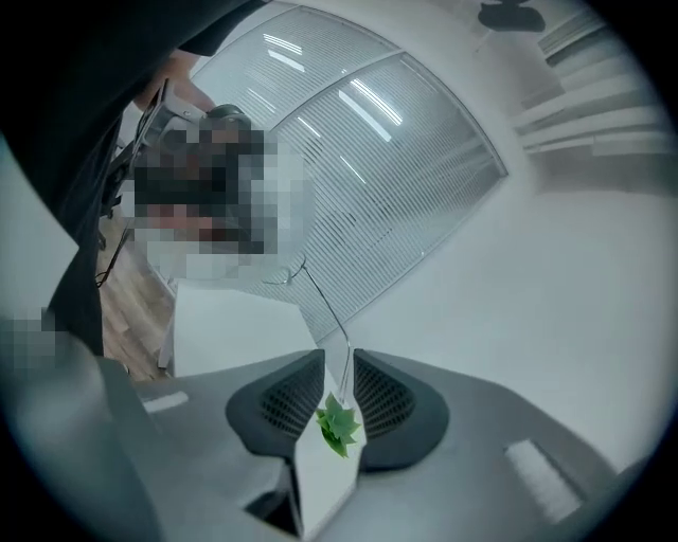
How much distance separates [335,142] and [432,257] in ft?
2.386

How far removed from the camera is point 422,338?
0.631 meters

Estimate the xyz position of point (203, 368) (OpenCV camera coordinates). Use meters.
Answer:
(-0.350, 0.256, 0.302)

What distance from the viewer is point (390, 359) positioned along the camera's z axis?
8.5 cm

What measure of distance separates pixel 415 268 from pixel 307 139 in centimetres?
81.3

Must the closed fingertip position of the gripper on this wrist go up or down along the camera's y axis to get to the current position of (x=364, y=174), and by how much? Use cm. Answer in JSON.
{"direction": "up", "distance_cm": 48.7}

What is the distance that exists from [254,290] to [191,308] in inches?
16.26

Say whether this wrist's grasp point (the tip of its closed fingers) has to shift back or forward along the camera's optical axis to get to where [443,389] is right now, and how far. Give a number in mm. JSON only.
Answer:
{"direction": "back", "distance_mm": 56}

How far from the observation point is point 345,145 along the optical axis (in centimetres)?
61.1

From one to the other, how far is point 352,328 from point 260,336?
0.480m

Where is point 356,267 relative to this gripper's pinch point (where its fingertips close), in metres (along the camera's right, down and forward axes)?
(0.094, -0.068, 0.679)

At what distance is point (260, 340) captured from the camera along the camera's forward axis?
50.7 cm

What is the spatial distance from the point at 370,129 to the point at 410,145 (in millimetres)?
203

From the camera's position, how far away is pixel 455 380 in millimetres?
56

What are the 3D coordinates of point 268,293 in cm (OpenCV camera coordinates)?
(-36.8, 12.3, 79.5)

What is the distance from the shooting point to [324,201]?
68.5 cm

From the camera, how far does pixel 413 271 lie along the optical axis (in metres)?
0.787

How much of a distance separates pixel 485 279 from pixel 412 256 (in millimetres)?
364

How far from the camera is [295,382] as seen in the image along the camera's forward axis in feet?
0.233

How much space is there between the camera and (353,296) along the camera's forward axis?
2.739ft

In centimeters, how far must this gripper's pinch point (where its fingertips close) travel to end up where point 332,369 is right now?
82.2

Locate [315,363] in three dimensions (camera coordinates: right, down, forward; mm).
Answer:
(-15, 58, 90)
